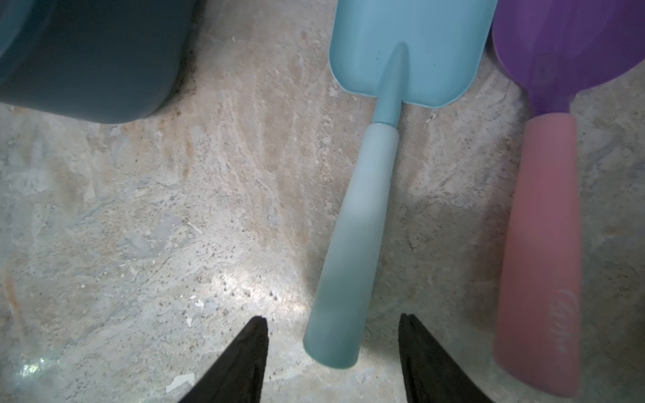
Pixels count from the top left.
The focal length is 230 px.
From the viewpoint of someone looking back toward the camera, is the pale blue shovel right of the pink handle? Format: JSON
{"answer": "yes"}
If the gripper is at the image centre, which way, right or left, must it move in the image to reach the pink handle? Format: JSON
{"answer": "right"}
